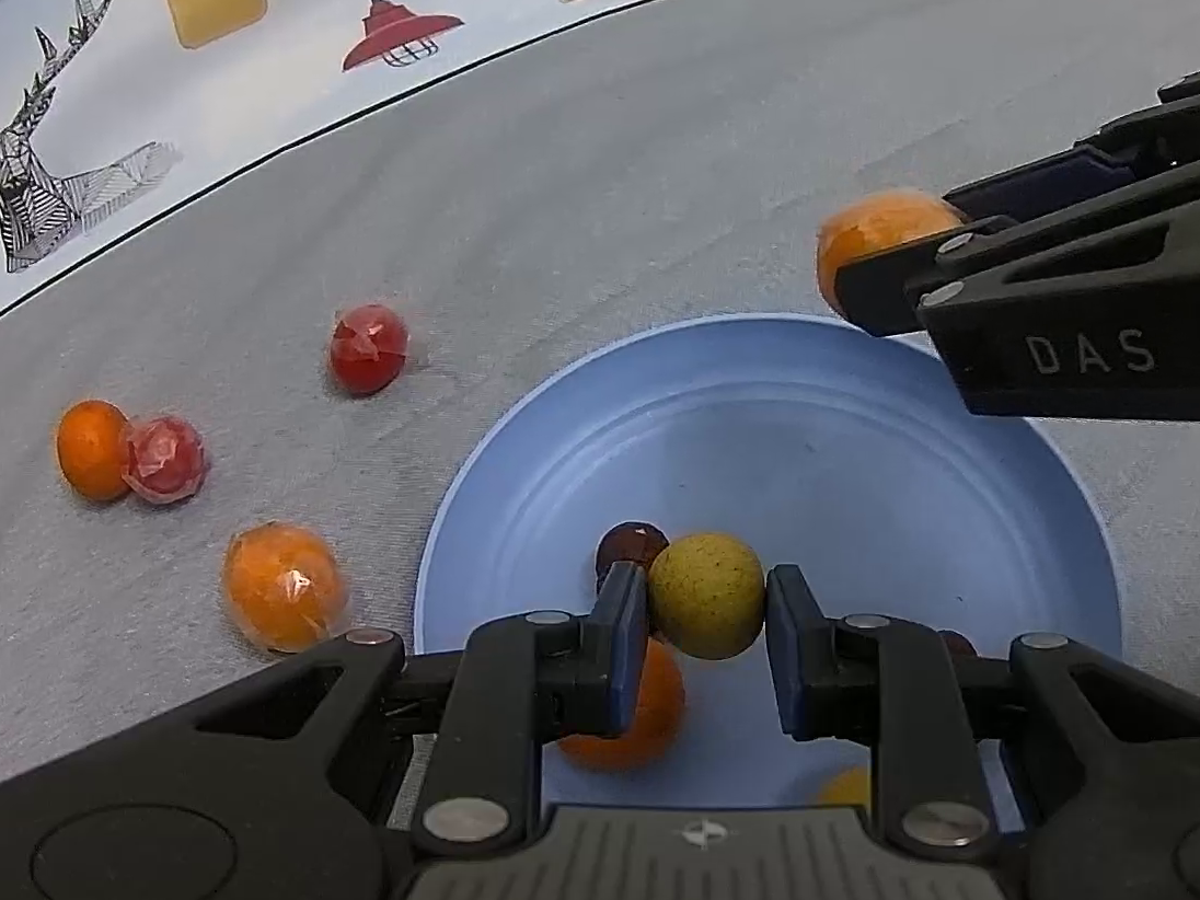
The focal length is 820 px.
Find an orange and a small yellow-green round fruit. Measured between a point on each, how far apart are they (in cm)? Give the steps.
Orange: at (665, 718), depth: about 19.9 cm
Small yellow-green round fruit: at (707, 580), depth: about 13.9 cm
Gap in the image plane: about 5.3 cm
Depth gap = 19.9 - 13.9 = 6.0 cm
Straight-line distance = sqrt(gap in the image plane^2 + depth gap^2) = sqrt(5.3^2 + 6.0^2) = 8.0 cm
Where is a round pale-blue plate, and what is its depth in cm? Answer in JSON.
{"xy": [817, 441], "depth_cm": 27.5}
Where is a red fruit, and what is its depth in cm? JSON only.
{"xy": [366, 353], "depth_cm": 28.1}
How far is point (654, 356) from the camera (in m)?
0.274
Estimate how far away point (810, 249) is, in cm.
34.2
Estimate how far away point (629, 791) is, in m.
0.202
